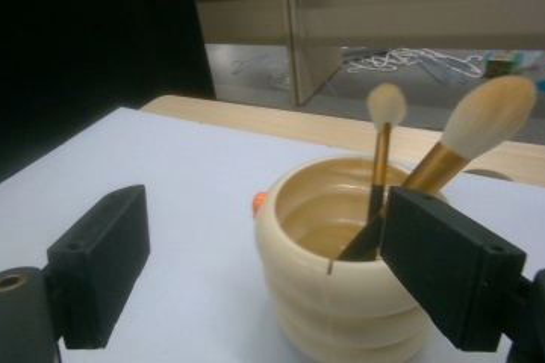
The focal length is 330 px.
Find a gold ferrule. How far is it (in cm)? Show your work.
Pixel: (442, 162)
Endpoints: (423, 160), (445, 182)
Size in the image = √((445 − 423)² + (182 − 160)²) = 31 px
True size ≈ 1.5 cm
Depth = focal length × true size ÷ size in the image = 330 × 1.5 ÷ 31 = 16.0 cm
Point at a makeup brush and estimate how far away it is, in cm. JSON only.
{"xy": [492, 111], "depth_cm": 13.5}
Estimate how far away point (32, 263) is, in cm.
32.9
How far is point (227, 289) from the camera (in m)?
0.26
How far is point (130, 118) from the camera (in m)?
0.55
